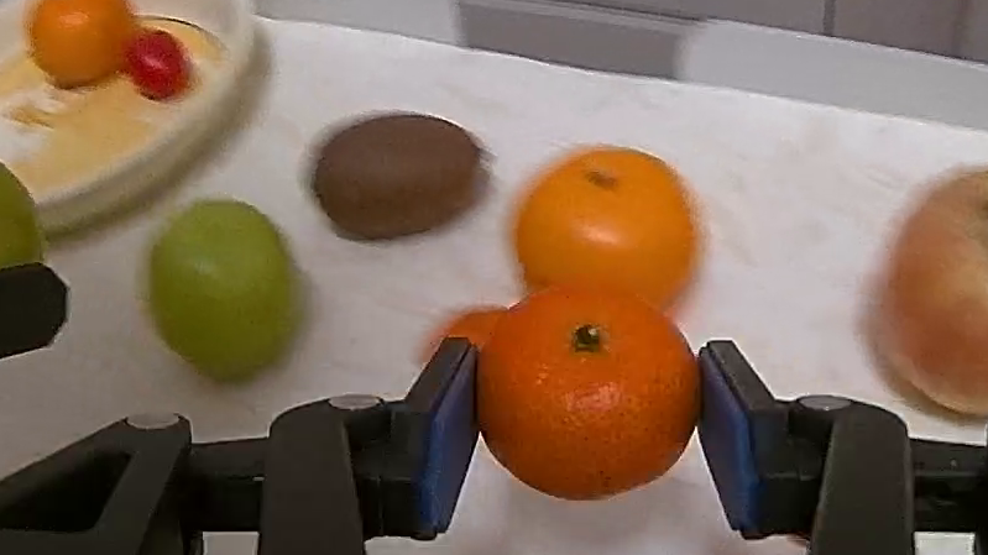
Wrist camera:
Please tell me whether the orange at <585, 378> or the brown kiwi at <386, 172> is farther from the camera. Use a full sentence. Of the orange at <585, 378> and the brown kiwi at <386, 172>, the one sitting further away is the brown kiwi.
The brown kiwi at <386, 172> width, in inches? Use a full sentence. The brown kiwi at <386, 172> is roughly 1.8 inches across.
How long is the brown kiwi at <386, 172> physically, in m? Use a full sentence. At its longest, the brown kiwi at <386, 172> measures roughly 0.064 meters.
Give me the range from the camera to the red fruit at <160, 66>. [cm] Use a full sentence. The depth of the red fruit at <160, 66> is 39.5 centimeters.
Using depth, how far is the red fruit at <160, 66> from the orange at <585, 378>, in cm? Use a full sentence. The red fruit at <160, 66> and the orange at <585, 378> sit about 33.9 centimeters from each other.
